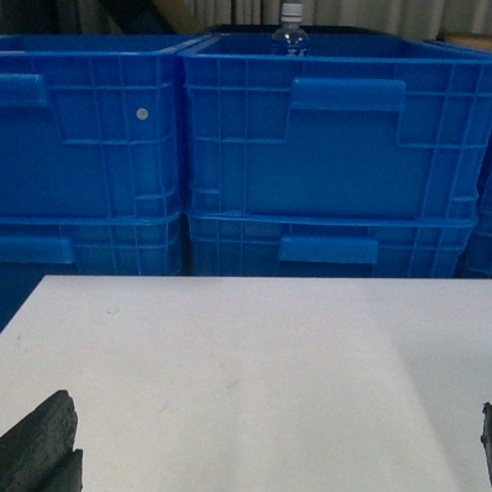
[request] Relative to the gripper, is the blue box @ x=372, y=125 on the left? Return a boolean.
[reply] False
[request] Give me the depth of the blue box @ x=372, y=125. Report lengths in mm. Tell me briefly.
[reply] Somewhere near 483 millimeters.
